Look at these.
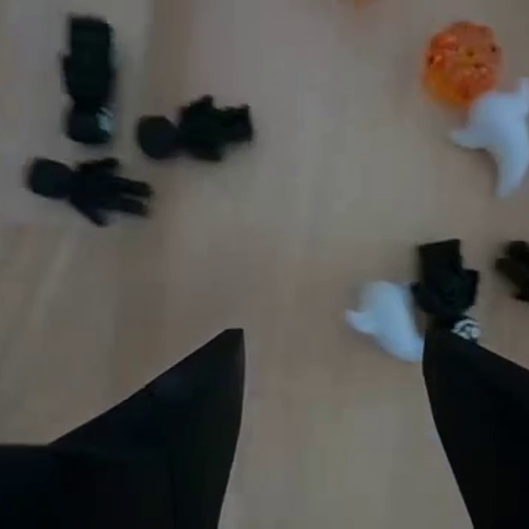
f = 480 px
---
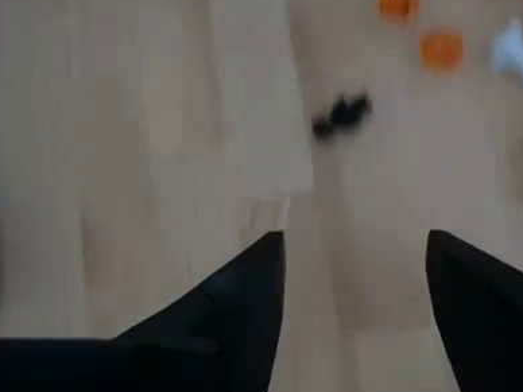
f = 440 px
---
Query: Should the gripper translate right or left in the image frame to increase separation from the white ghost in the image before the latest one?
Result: left
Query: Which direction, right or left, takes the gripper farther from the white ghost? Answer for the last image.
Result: left
